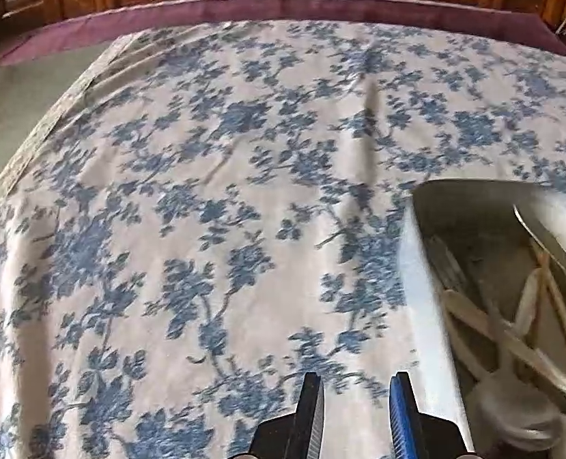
> depth of point 367,33
Give it in millimetres.
550 mm
> Please tell me the depth of point 19,271 as seen from the camera. Give it in millimetres.
283 mm
> How far back from the lens is point 491,260? Give it in millimetres.
261 mm
